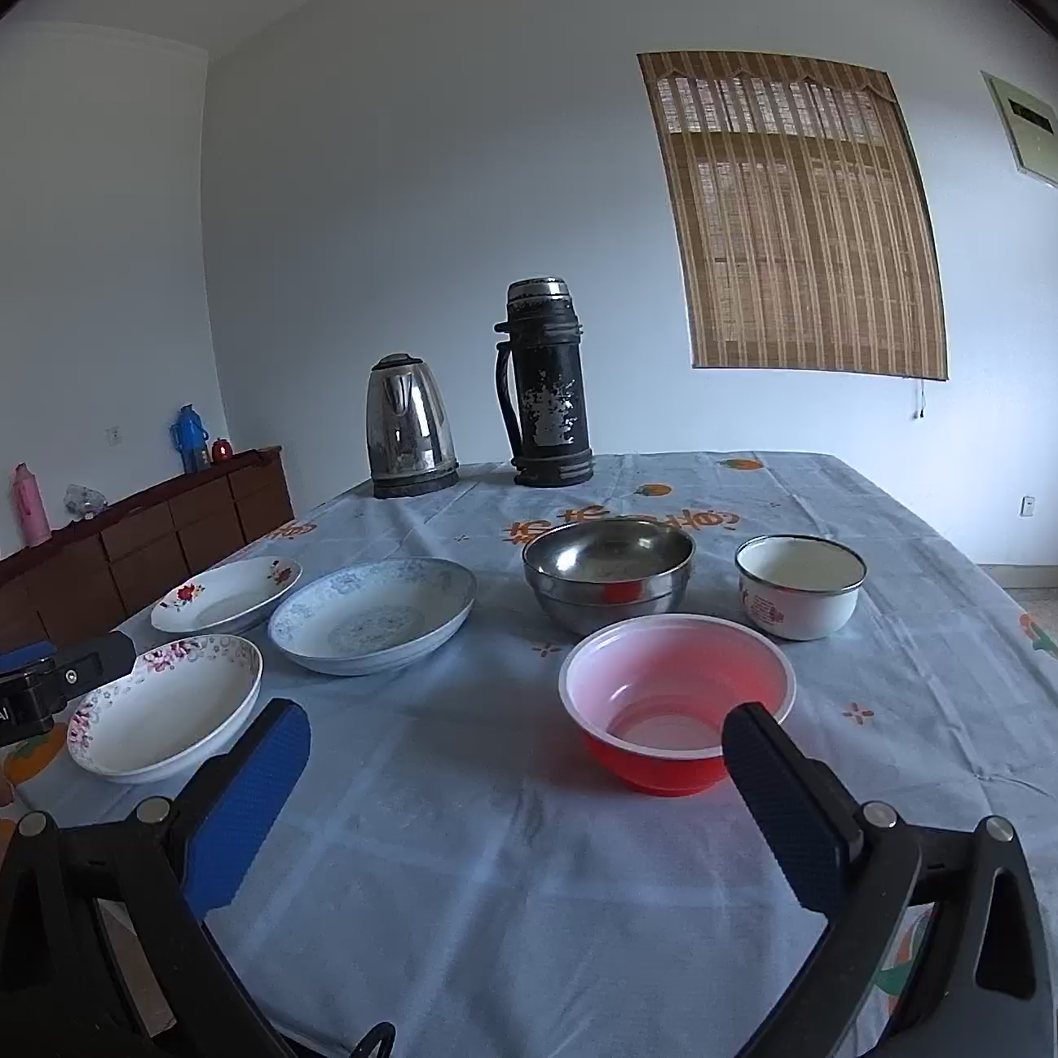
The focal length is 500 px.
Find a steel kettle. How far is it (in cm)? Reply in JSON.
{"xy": [411, 448], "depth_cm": 84.4}
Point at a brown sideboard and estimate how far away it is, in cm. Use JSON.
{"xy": [175, 515], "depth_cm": 191.1}
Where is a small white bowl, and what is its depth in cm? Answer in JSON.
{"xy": [225, 600], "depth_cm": 50.4}
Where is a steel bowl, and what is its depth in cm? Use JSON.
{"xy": [601, 559], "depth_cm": 40.3}
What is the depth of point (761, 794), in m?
0.084
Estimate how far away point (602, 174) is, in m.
1.563
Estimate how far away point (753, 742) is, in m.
0.090
